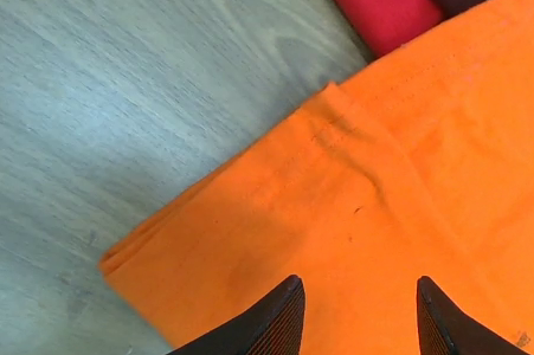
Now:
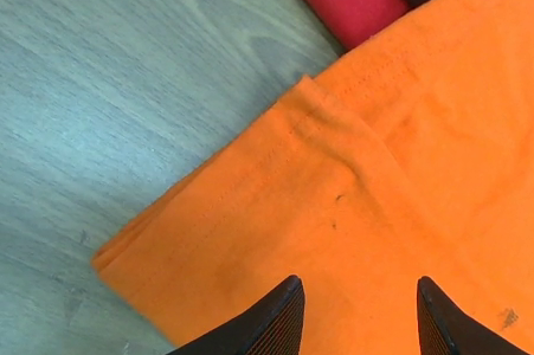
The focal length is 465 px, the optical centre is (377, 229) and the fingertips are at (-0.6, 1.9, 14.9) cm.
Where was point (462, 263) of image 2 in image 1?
[478, 282]
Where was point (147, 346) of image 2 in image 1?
[150, 352]
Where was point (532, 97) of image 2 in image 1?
out of view
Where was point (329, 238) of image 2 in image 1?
[345, 251]
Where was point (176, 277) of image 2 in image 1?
[185, 284]
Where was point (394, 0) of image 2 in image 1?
[429, 8]
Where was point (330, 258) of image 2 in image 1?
[344, 272]
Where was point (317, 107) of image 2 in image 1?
[342, 115]
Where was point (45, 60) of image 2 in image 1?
[63, 52]
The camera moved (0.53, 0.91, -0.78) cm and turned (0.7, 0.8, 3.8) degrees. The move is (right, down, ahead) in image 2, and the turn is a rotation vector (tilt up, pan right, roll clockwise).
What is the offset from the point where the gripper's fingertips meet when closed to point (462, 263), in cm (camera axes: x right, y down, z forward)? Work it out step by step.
Match in image 1: (478, 282)
Lens distortion: small
Without the rotation = (478, 282) rotated by (-0.7, -0.8, -3.8) degrees = (475, 281)
Shift in y = 281 − 263 = 18 px
Pixels from centre = 281 − 229 = 52 px
Depth = (focal length × move down − pixels from centre × move ahead) / shift = (465 × 0.91 − 52 × (-0.78)) / 18 = (423.15 − (-40.56)) / 18 = 463.71 / 18 = 25.8 cm
Right of the camera = (x − centre x) × depth / focal length = (462 − 377) × 25.8 / 465 = 4.7 cm
Down from the camera = (y − centre y) × depth / focal length = (263 − 229) × 25.8 / 465 = 1.9 cm
Offset = (right, down, depth) − fingertips = (4.7, 1.9, 25.8) − (-0.6, 1.9, 14.9) = (5.3, 0.0, 10.9) cm
Between the fingers? no
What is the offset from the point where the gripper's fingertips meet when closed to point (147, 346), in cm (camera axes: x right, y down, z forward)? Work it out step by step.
Match in image 1: (150, 352)
Lens distortion: small
Without the rotation = (150, 352) rotated by (-0.7, -0.8, -3.8) degrees = (150, 374)
Shift in y = 374 − 346 = 28 px
Pixels from centre = 374 − 229 = 145 px
Depth = (focal length × move down − pixels from centre × move ahead) / shift = (465 × 0.91 − 145 × (-0.78)) / 28 = (423.15 − (-113.1)) / 28 = 536.25 / 28 = 19.2 cm
Right of the camera = (x − centre x) × depth / focal length = (147 − 377) × 19.2 / 465 = -9.5 cm
Down from the camera = (y − centre y) × depth / focal length = (346 − 229) × 19.2 / 465 = 4.8 cm
Offset = (right, down, depth) − fingertips = (-9.5, 4.8, 19.2) − (-0.6, 1.9, 14.9) = (-8.9, 2.9, 4.3) cm
Between the fingers? no
